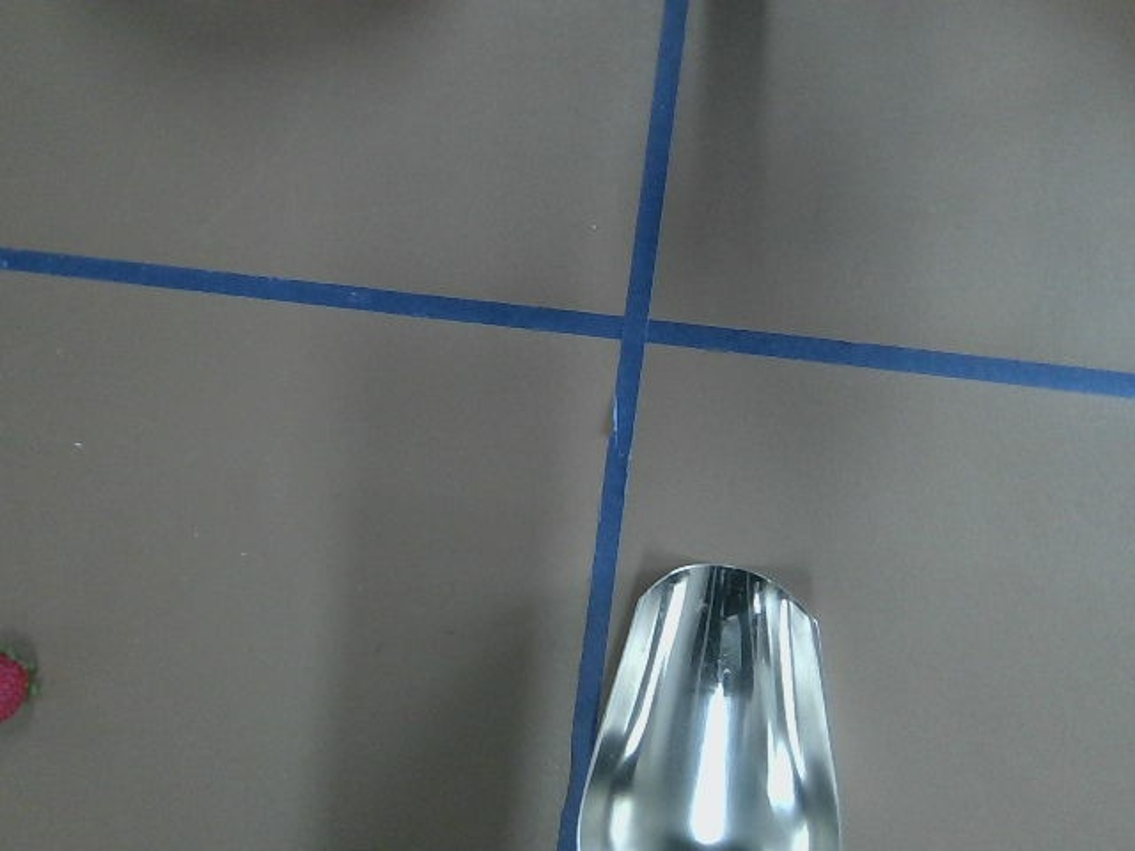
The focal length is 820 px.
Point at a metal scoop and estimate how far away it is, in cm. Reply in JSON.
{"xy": [712, 757], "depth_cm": 31.7}
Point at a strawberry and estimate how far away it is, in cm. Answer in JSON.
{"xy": [18, 674], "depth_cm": 35.7}
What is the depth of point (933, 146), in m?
0.34
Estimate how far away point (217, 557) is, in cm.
36.1
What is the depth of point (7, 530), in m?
0.37
